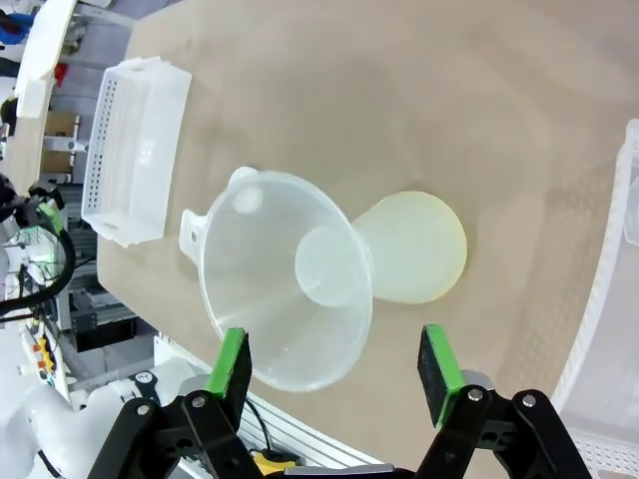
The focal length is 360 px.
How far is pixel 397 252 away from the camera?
345 mm

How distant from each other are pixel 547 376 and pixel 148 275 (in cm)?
61.2

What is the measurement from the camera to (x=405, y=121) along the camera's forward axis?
33.7 cm

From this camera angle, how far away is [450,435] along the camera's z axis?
78 millimetres

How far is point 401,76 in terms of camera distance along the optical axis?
335mm

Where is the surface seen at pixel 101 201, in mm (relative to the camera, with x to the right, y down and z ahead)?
(-438, -88, 620)

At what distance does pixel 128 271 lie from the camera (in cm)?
63.2

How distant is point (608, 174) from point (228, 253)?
0.312 metres

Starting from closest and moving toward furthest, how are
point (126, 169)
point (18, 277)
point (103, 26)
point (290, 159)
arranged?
point (290, 159) < point (126, 169) < point (18, 277) < point (103, 26)

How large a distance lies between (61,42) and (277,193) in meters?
1.465

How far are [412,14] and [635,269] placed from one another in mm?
333

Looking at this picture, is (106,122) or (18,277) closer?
(106,122)

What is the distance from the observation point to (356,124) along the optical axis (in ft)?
1.196

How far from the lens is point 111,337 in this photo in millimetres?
2095

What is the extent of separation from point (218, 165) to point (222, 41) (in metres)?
0.193

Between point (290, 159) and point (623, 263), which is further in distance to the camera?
point (290, 159)

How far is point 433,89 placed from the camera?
31.9cm

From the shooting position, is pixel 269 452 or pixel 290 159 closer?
pixel 290 159

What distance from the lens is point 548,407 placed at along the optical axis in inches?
3.26

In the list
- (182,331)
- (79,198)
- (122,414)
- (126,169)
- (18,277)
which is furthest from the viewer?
(79,198)

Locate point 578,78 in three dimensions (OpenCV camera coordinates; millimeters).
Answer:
(233, -152, 244)

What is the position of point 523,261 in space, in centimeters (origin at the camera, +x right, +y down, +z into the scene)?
(18.0, 1.5, 28.9)
